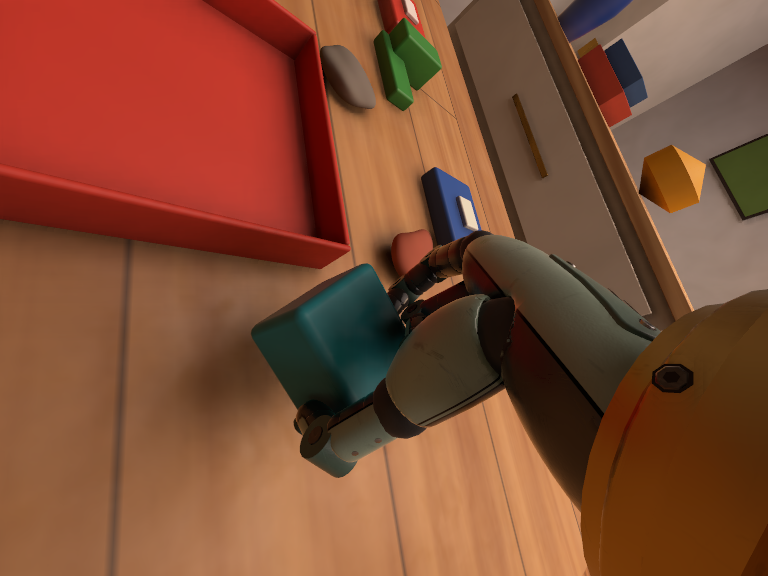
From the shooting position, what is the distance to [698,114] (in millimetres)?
2913

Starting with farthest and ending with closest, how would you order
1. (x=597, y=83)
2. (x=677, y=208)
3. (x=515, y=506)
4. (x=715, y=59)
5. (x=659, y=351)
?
(x=715, y=59) > (x=597, y=83) > (x=677, y=208) > (x=515, y=506) > (x=659, y=351)

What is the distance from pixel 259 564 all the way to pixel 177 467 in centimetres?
5.4

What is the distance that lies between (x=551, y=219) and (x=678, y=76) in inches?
87.72

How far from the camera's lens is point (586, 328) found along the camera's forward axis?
0.198 ft

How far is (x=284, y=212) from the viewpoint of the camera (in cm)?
20.4

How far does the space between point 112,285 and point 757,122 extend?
421.1cm

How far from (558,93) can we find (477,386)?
138.4cm

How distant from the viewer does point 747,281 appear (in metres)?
2.62

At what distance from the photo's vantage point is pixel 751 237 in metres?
2.63

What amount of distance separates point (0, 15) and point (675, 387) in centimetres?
24.4

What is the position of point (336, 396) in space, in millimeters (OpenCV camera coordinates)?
(-17, 38, 118)

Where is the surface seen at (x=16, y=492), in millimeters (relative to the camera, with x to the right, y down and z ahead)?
(-112, 62, 101)

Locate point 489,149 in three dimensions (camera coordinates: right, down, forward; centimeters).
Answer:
(41.8, -54.8, 131.7)

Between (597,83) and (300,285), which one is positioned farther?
(597,83)

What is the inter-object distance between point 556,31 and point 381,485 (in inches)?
59.67

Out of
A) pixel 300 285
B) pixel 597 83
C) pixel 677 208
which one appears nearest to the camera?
pixel 300 285

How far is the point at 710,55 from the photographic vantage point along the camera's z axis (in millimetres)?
2152

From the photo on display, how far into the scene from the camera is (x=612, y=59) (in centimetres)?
121.8

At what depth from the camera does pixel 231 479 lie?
142 mm

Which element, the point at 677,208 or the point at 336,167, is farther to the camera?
the point at 677,208

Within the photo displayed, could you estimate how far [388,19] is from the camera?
1.363 ft

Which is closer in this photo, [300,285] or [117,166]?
[117,166]
